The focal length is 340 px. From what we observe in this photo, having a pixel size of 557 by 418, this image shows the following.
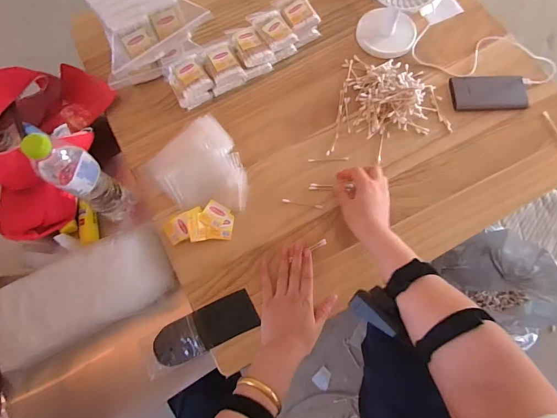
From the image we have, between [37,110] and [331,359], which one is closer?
[37,110]

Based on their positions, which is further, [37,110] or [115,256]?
[37,110]

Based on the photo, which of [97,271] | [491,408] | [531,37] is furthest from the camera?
[531,37]

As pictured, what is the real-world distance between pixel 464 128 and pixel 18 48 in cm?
167.9

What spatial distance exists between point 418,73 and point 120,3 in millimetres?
526

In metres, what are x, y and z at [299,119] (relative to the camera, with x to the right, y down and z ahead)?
(0.039, -0.164, 0.636)

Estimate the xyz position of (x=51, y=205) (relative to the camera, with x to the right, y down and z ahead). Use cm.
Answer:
(-36.9, -0.6, 56.5)

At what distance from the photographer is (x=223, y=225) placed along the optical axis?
0.58 meters

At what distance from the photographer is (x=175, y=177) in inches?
22.91

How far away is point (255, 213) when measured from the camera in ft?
1.92

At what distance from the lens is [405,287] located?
15.91 inches

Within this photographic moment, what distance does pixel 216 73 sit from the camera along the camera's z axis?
0.62 meters

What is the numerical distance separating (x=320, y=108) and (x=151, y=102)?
319mm

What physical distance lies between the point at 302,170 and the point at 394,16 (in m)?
0.34

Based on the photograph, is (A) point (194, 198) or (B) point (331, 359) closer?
(A) point (194, 198)

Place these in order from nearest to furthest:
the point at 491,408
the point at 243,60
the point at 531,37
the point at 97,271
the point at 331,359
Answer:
the point at 491,408
the point at 97,271
the point at 243,60
the point at 331,359
the point at 531,37

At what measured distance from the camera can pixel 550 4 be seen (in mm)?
1499

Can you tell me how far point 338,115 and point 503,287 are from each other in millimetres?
637

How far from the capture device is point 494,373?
30.7cm

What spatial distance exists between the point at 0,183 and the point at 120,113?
0.23m

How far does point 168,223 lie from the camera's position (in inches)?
22.63

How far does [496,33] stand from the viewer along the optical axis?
68.1cm

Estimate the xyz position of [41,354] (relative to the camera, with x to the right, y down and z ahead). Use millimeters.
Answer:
(-361, 222, 527)
